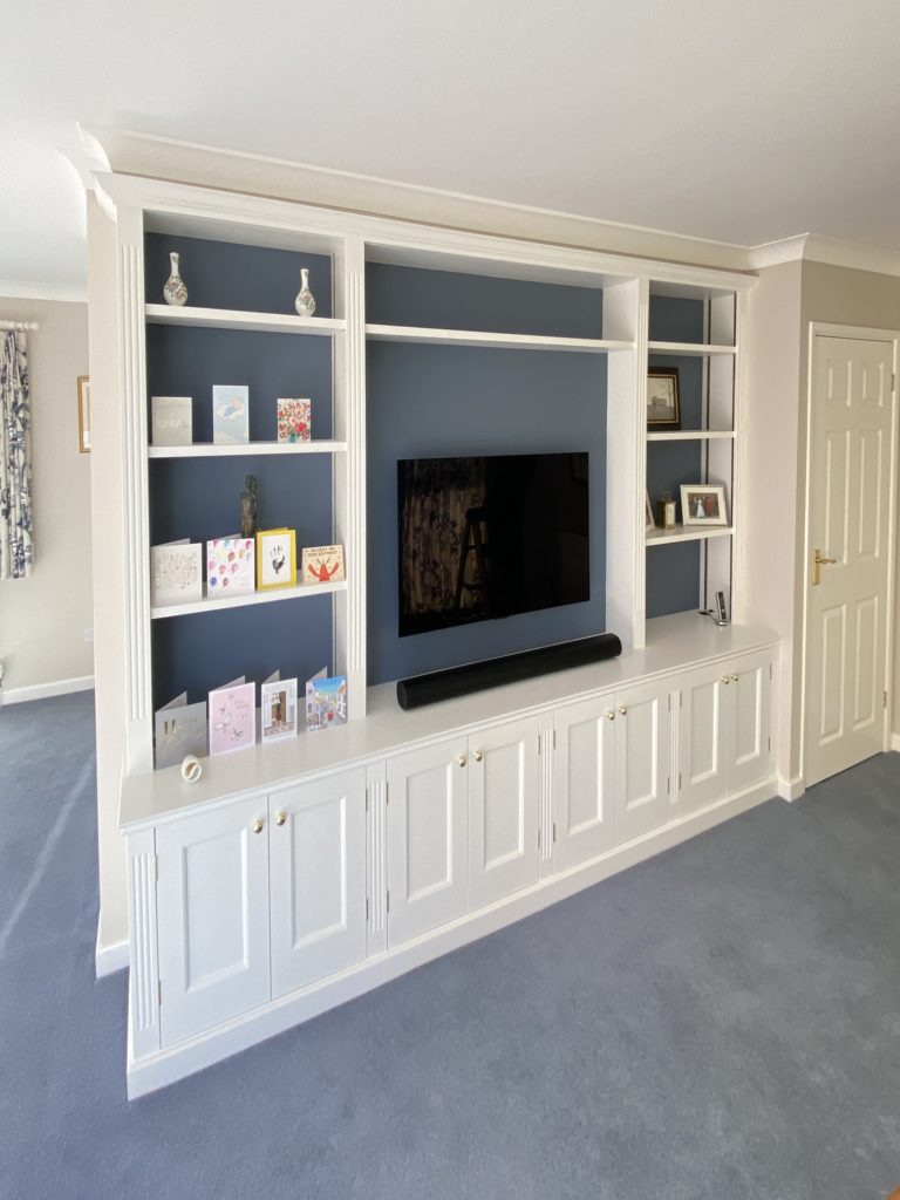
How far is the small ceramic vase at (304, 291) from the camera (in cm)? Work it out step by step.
Edges: (305, 268), (305, 317)
Actual size ≈ 15.2 cm
Size in the image = 317 - 268 = 49 px
Focal length ≈ 770 px
Depth = focal length × actual size / size in the image = 770 × 15.2 / 49 = 238.9 cm
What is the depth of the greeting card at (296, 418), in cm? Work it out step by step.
Edges: (293, 398), (293, 443)
Actual size ≈ 14.6 cm
Size in the image = 443 - 398 = 45 px
Depth = focal length × actual size / size in the image = 770 × 14.6 / 45 = 249.8 cm
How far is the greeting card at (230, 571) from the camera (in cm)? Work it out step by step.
Edges: (230, 536), (230, 597)
Actual size ≈ 18.2 cm
Size in the image = 597 - 536 = 61 px
Depth = focal length × actual size / size in the image = 770 × 18.2 / 61 = 229.7 cm
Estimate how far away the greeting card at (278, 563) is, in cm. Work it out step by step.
Edges: (276, 529), (276, 589)
Actual size ≈ 18.7 cm
Size in the image = 589 - 529 = 60 px
Depth = focal length × actual size / size in the image = 770 × 18.7 / 60 = 240.0 cm
